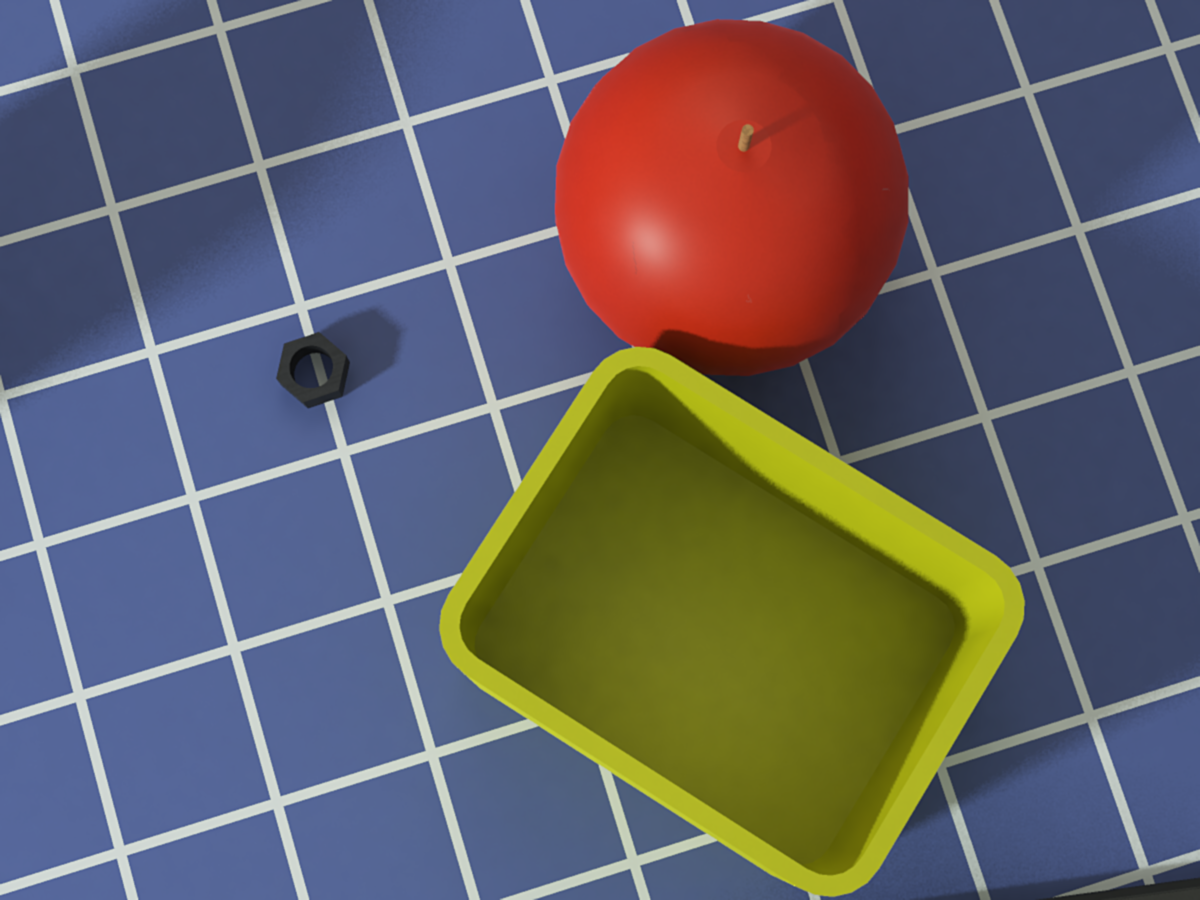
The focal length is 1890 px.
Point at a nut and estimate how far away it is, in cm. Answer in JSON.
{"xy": [302, 350], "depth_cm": 48.0}
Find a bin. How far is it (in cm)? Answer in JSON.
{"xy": [733, 621], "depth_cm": 47.1}
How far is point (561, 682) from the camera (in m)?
0.468
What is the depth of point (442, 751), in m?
0.468
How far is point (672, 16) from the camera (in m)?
0.502
